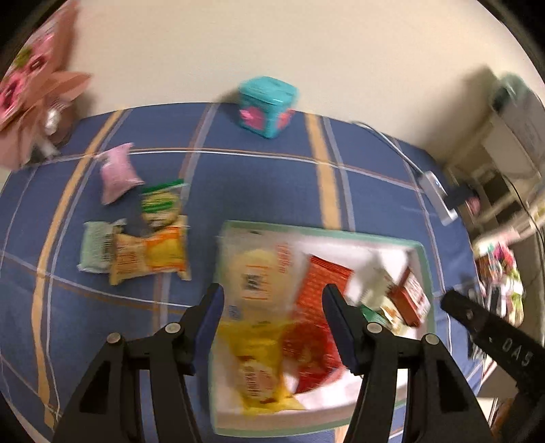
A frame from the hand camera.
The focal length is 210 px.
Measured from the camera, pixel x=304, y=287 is 227 mm away.
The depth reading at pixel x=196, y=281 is 219 mm.
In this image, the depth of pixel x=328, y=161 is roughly 335 mm.
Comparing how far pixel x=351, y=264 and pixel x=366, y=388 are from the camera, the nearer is pixel x=366, y=388.
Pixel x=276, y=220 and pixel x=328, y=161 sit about 157 mm from each other.
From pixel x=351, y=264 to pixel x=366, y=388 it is 230 mm.
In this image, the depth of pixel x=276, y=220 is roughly 268 mm.
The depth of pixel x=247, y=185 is 283 mm.
